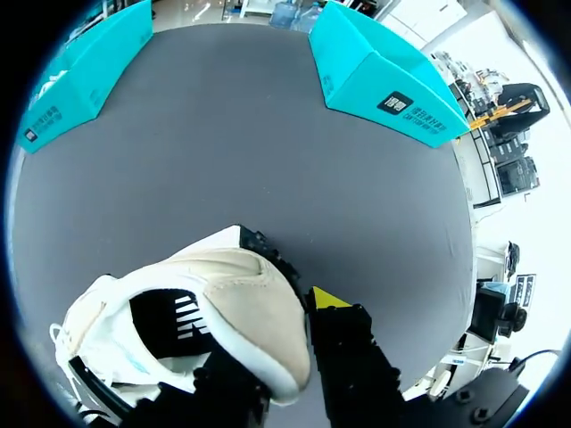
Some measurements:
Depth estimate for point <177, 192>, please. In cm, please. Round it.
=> approx. 19 cm
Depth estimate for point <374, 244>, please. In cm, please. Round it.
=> approx. 27 cm
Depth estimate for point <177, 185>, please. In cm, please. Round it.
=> approx. 19 cm
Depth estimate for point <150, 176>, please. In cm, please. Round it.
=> approx. 18 cm
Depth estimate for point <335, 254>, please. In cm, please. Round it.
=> approx. 25 cm
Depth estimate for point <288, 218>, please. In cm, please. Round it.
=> approx. 23 cm
